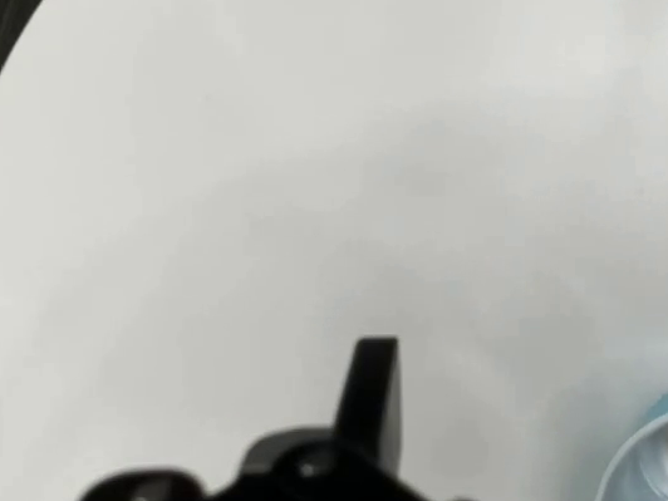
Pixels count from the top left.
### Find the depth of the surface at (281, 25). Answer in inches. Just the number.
18.8

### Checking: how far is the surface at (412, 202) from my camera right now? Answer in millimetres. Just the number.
465

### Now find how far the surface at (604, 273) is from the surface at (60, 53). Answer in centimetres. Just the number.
30.6

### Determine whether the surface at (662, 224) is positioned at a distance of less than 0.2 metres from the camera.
No

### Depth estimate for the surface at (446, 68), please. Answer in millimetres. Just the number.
456

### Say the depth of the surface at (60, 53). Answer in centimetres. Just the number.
51.4

